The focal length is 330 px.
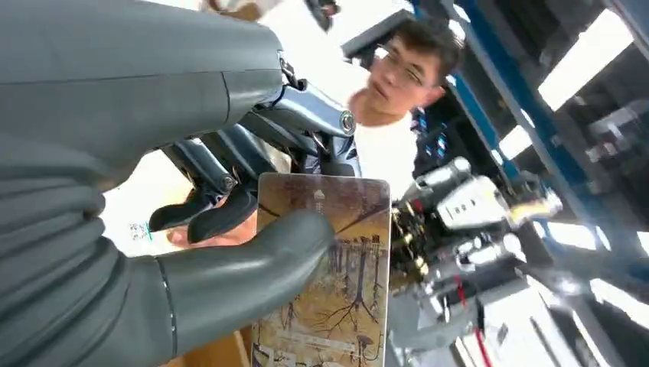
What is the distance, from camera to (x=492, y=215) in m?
1.937

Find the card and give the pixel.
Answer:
[329,276]

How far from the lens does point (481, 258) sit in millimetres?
1984
